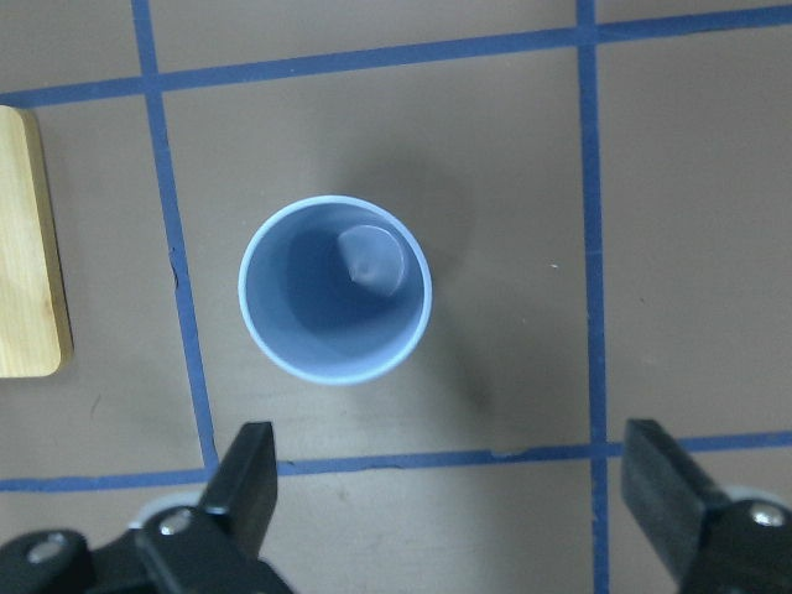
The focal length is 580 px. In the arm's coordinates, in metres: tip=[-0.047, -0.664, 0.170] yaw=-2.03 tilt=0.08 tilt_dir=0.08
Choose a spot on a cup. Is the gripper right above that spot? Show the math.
Cup: at (337, 279)
Where the gripper would land: (446, 318)
Offset right in the picture: about -0.063 m
Offset up in the picture: about 0.024 m
Picture right, in the arm's axes = (cos(yaw), sin(yaw)) = (cos(-2.03), sin(-2.03)) = (-0.443, -0.896)
Picture up, in the arm's axes = (-sin(yaw), cos(yaw)) = (0.896, -0.443)
Move = offset right * picture right + offset up * picture up = -0.063 * (-0.443, -0.896) + 0.024 * (0.896, -0.443) = (0.049, 0.046) m
Target = tip + move = (-0.047, -0.664) + (0.049, 0.046) = (0.002, -0.618) m
Length of the move = sqrt(0.049^2 + 0.046^2) = 0.067 m
Lined up (within 0.02 m)? 0.067 >= 0.02, so no
